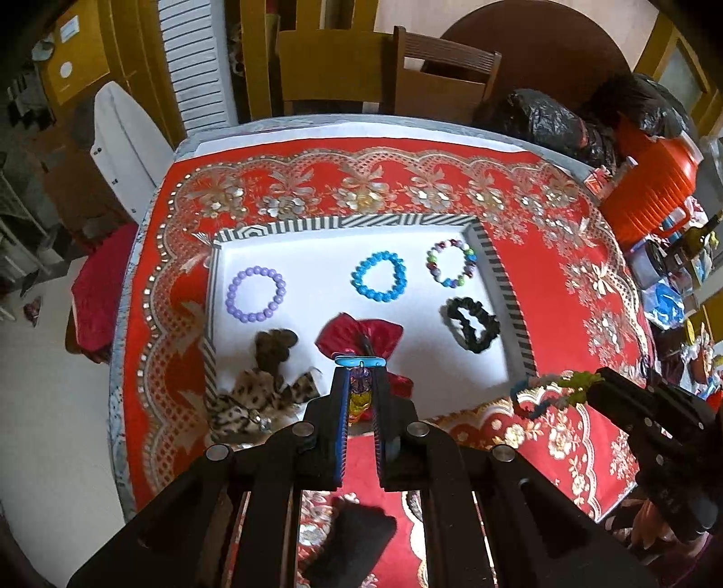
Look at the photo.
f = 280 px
Question: Distance of the spot at x=517, y=106 relative to the leopard-print bow @ x=258, y=398?
1. 98 cm 2. 192 cm 3. 377 cm
Answer: 1

Question: How far is the red bow @ x=357, y=333 from where the picture was taken?
1. 57 cm 2. 27 cm
Answer: 2

Question: Of the white tray @ x=344, y=223 and the leopard-print bow @ x=258, y=398, which is a longer way from the camera?
1. the white tray 2. the leopard-print bow
Answer: 1

Question: Report the depth difference of the spot at x=349, y=211 with respect to the black scrunchie @ x=486, y=335.
1. 4 cm 2. 6 cm
Answer: 2

Question: From the camera's point of view, is the spot at x=407, y=206 or the spot at x=485, y=370 farther away?
1. the spot at x=407, y=206 2. the spot at x=485, y=370
Answer: 1

Question: I'm checking: the spot at x=459, y=367 further than 60 cm from the camera?
1. Yes 2. No
Answer: 2

